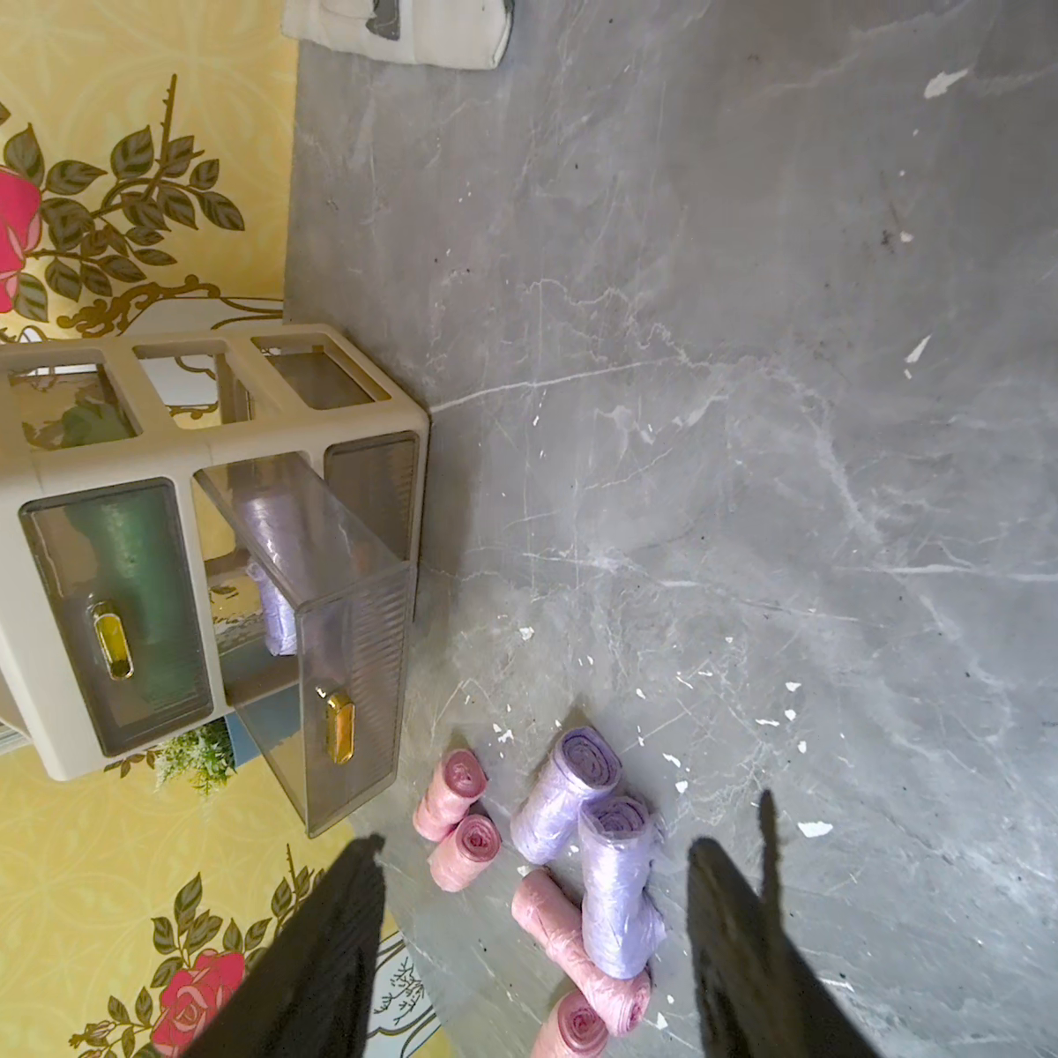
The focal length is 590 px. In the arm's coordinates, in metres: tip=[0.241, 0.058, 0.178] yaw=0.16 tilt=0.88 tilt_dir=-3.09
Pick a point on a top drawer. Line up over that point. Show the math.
Top drawer: at (122, 597)
Going straight down, the gripper lands at: (930, 566)
Gap right in the picture ≈ -0.321 m
Gap up in the picture ≈ -0.076 m
Picture right, in the arm's axes = (cos(yaw), sin(yaw)) = (cos(0.16), sin(0.16)) = (0.987, 0.159)
Picture up, in the arm's axes = (-sin(yaw), cos(yaw)) = (-0.159, 0.987)
Move = gap right × picture right + gap up × picture up = -0.321 × (0.987, 0.159) + (-0.076) × (-0.159, 0.987) = (-0.305, -0.126) m
Target = tip + move = (0.241, 0.058) + (-0.305, -0.126) = (-0.064, -0.068) m
Distance to move = √((-0.305)² + (-0.126)²) = 0.330 m
Lined up already (within 0.02 m)? 0.330 ≥ 0.02, so no
